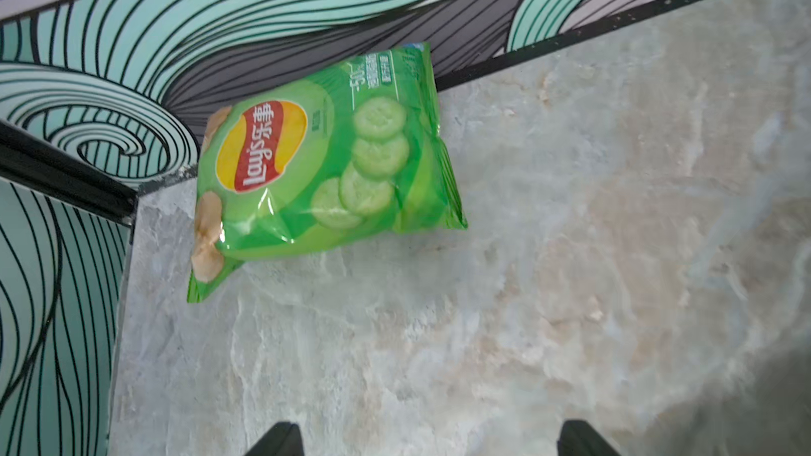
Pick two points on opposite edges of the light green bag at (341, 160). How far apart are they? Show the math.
Real size ~ 17.7 cm
Endpoints: (198, 200), (440, 134)
Apparent size = sqrt((440 - 198)**2 + (200 - 134)**2) = 251 px
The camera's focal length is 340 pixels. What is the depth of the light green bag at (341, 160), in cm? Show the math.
Depth = focal length * real size / apparent size = 340 * 17.7 / 251 = 24.0 cm
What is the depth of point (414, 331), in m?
0.246
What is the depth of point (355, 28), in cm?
29.2
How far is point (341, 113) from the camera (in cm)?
23.5
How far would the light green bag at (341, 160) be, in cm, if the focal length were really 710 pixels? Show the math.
Depth = focal length * real size / apparent size = 710 * 17.7 / 251 = 50.1 cm
